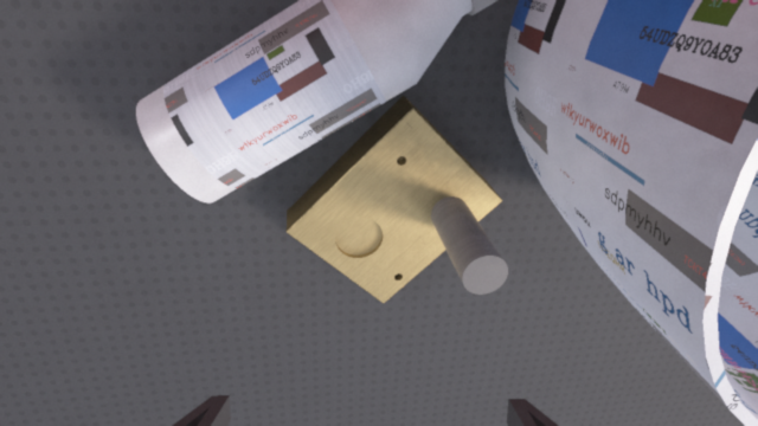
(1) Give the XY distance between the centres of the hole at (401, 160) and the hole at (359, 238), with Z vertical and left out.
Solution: ~0.052 metres.
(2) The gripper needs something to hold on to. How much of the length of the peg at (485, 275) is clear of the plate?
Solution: ~0.061 metres.
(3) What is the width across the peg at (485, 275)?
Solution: ~0.022 metres.
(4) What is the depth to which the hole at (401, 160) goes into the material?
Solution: ~0.007 metres.
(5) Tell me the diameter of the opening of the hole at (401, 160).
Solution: ~0.005 metres.
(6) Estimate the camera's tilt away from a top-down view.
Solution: ~30°.
